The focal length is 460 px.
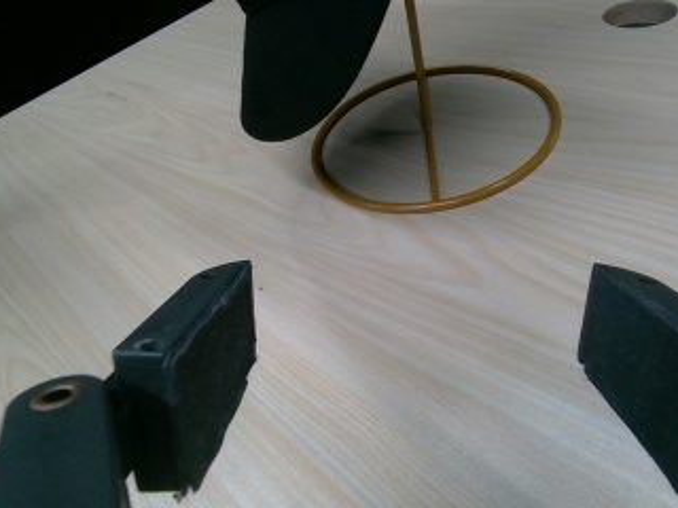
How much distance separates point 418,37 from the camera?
0.254m

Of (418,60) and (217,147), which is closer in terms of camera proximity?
(418,60)

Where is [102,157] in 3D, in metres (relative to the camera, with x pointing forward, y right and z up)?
(0.409, -0.202, 0.083)

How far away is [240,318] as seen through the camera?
92mm

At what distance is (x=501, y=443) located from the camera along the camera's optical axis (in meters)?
0.157

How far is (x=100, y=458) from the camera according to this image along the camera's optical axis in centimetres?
5.2

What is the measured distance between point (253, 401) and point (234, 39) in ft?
1.493

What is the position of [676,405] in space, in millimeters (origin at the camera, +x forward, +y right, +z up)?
(69, 54, -24)

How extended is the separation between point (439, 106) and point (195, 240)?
0.605ft

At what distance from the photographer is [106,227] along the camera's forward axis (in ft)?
1.083

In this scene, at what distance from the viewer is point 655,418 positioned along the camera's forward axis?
0.074m

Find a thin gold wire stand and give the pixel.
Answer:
(431, 136)

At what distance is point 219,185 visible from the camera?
0.325 meters

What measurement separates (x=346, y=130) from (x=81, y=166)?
240 mm

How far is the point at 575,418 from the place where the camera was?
155mm

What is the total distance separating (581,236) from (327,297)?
124mm

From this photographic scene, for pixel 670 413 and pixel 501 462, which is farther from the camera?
pixel 501 462

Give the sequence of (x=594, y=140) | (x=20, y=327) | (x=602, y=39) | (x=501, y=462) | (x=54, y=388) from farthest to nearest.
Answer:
(x=602, y=39) > (x=20, y=327) > (x=594, y=140) > (x=501, y=462) > (x=54, y=388)
